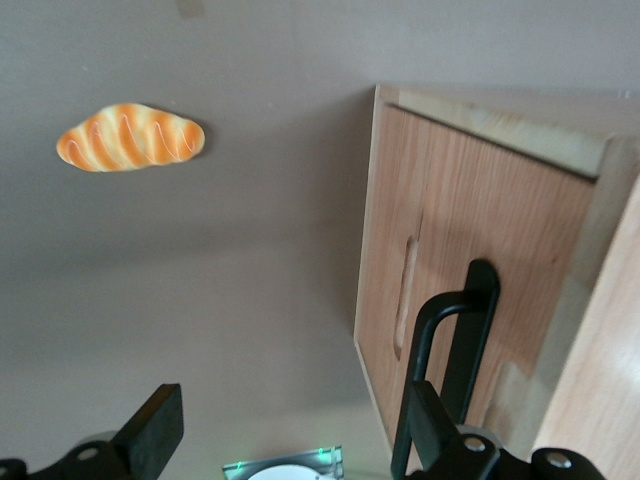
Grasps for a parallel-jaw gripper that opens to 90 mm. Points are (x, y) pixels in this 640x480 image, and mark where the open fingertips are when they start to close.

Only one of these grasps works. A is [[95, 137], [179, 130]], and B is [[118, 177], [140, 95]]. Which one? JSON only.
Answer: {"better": "B", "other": "too_narrow"}

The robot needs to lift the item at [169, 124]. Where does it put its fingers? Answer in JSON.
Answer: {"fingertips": [[121, 92], [147, 174]]}

